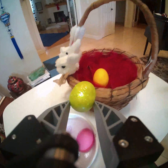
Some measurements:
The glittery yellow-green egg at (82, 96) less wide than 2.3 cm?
Nope
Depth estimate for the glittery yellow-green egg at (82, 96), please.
Around 11.5 cm
